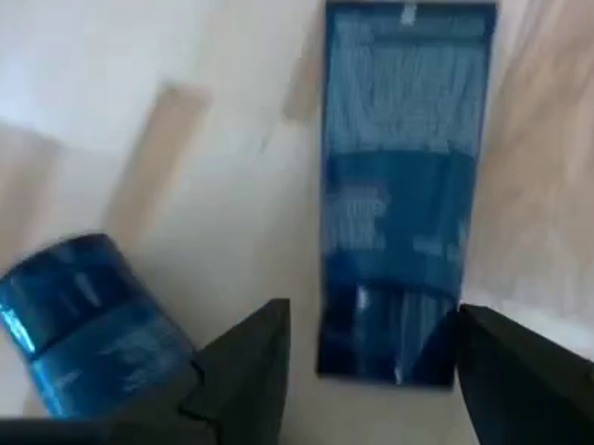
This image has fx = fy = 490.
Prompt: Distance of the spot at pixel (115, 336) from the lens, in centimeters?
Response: 10.6 cm

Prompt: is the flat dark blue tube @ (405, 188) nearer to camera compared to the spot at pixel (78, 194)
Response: yes

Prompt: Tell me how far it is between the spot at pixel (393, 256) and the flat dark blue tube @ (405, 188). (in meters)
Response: 0.015 m

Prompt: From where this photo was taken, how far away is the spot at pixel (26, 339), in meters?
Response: 0.106 m

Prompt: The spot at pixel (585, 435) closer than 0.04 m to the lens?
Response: no

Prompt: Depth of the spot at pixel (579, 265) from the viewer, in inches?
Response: 4.5 in

